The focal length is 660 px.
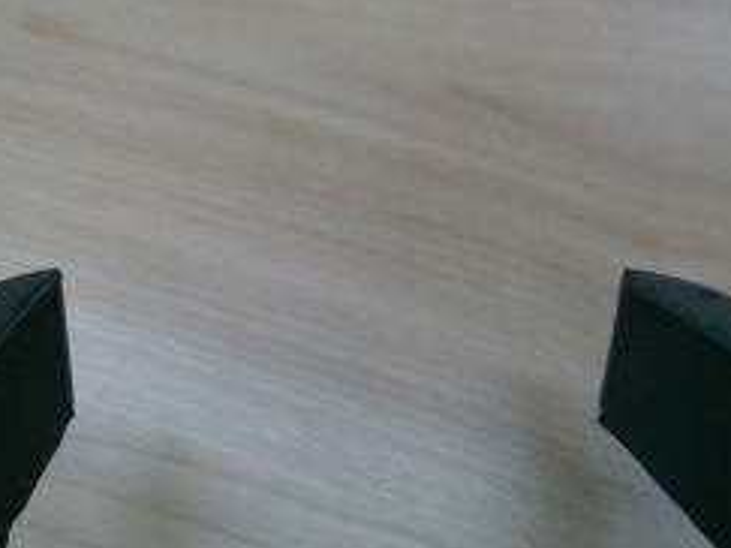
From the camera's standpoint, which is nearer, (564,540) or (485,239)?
(564,540)

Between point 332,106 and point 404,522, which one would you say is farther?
point 332,106

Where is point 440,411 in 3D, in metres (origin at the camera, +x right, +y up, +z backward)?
(0.013, -0.025, -0.122)

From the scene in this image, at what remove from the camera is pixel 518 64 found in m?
0.161

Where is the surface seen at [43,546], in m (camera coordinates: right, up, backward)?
(-0.056, -0.047, -0.108)

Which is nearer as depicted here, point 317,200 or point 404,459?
point 404,459

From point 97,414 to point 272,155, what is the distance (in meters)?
0.067

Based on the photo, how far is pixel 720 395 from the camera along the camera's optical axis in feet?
0.258

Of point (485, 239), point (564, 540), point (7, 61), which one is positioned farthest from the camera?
point (7, 61)

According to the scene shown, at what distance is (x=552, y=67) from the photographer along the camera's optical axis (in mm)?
161

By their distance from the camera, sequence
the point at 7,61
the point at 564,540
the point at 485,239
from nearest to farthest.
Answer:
the point at 564,540 → the point at 485,239 → the point at 7,61

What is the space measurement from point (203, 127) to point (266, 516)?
0.088 meters

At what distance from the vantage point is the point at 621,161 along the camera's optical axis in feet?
0.488

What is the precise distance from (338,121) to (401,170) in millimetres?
20

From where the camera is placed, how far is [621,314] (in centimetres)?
9.5

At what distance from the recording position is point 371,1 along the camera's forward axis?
17.1cm

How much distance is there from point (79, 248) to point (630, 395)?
10.8 centimetres

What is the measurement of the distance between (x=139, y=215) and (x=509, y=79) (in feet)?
0.302

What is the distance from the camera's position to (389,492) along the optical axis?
115 millimetres

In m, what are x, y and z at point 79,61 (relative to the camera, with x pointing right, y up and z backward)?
(-0.074, 0.055, -0.160)

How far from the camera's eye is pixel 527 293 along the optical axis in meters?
0.133

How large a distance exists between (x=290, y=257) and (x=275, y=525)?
0.171 ft

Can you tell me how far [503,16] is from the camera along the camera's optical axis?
16.9 cm
